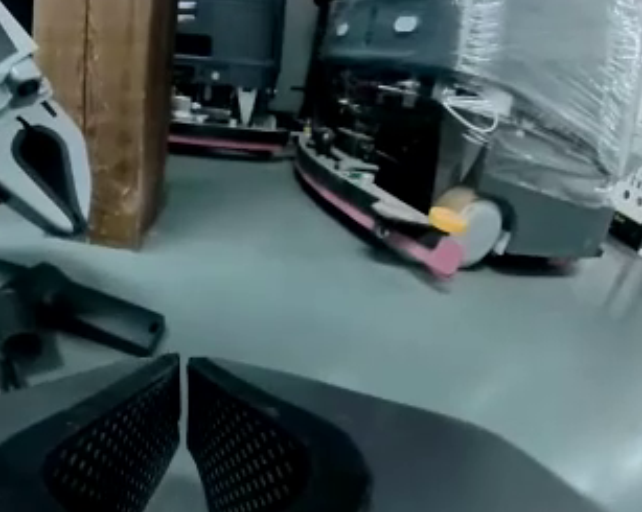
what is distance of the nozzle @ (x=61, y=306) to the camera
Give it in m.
0.223
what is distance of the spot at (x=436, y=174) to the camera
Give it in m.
0.616
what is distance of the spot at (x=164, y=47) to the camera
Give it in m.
0.317
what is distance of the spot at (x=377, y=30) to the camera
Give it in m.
0.602
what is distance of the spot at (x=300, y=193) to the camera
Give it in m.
0.786
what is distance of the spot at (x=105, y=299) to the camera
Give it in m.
0.255
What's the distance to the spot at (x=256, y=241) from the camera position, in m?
0.513
